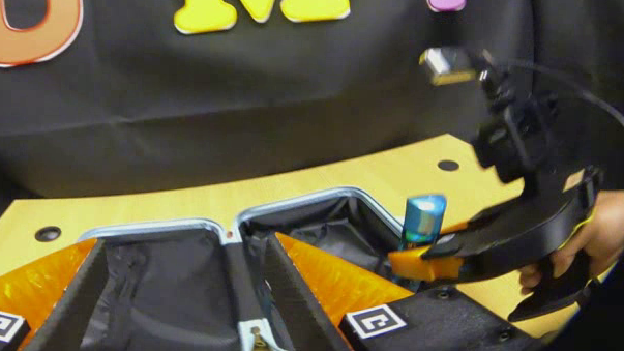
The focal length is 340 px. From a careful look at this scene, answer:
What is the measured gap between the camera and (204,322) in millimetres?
323

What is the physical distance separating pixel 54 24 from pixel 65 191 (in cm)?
37.5

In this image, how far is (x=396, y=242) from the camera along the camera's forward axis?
0.438 metres

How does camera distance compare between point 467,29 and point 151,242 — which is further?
point 467,29

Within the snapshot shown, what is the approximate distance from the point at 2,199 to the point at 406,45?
3.154ft

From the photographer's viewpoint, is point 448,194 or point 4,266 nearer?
point 4,266

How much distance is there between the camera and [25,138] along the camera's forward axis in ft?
1.382

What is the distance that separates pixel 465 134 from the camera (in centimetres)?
87.8

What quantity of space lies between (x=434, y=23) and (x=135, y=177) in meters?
0.757

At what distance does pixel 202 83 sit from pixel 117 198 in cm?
30.4

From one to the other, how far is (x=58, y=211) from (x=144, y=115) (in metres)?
0.273

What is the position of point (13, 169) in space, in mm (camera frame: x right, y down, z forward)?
(-560, 23, 444)

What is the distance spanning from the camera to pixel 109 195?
0.557 metres

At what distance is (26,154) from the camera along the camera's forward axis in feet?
1.438

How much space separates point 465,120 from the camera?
853mm

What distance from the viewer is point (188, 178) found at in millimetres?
604

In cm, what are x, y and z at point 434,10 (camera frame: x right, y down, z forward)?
(32.2, -39.2, 64.9)

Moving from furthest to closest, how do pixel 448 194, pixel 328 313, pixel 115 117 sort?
pixel 448 194 → pixel 115 117 → pixel 328 313

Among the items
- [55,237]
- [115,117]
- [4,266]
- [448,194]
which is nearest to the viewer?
[4,266]

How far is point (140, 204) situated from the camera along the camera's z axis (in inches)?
21.47

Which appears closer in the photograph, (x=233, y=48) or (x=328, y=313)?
(x=328, y=313)

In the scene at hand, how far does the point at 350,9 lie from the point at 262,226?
468 millimetres

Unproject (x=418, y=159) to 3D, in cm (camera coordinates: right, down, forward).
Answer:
(25.0, -2.7, 74.1)
